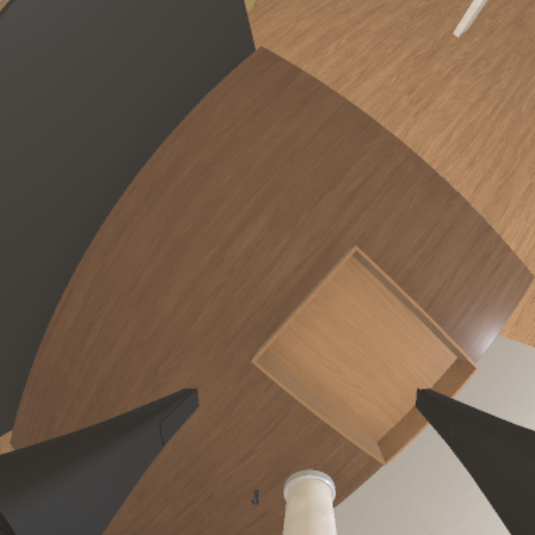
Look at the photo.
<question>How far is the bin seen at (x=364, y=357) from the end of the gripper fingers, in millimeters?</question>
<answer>333mm</answer>
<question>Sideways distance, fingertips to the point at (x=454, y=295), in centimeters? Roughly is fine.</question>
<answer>23cm right</answer>
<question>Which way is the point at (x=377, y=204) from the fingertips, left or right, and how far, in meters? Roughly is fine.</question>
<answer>0.10m right</answer>
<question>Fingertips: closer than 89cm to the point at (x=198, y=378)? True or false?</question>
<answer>true</answer>
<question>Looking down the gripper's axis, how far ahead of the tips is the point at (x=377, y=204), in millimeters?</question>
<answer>312mm</answer>
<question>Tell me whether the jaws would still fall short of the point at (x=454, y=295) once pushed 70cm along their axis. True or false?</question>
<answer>false</answer>
